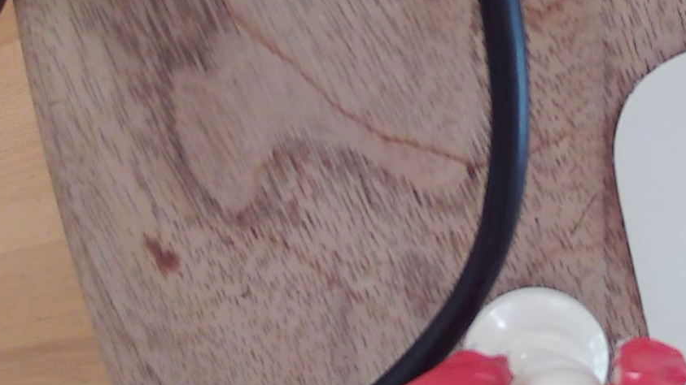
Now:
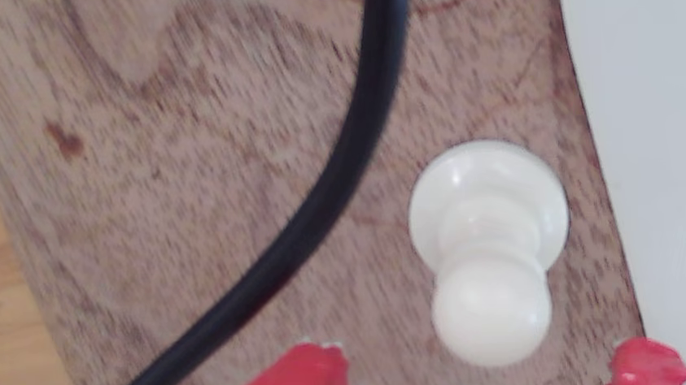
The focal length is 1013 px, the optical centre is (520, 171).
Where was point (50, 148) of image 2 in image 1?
[147, 261]
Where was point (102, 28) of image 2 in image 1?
[202, 158]
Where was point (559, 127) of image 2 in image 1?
[607, 271]
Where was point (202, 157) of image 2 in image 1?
[289, 281]
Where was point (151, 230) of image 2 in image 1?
[236, 342]
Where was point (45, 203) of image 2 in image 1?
[137, 310]
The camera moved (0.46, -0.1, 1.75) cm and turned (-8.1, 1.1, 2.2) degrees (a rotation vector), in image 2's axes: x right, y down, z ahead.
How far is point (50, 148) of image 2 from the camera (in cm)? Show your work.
Match in image 1: (147, 261)
Lens distortion: too large to triangulate
Depth ≈ 11.7 cm
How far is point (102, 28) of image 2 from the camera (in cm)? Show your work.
Match in image 1: (202, 158)
Lens distortion: too large to triangulate
Depth ≈ 11.1 cm
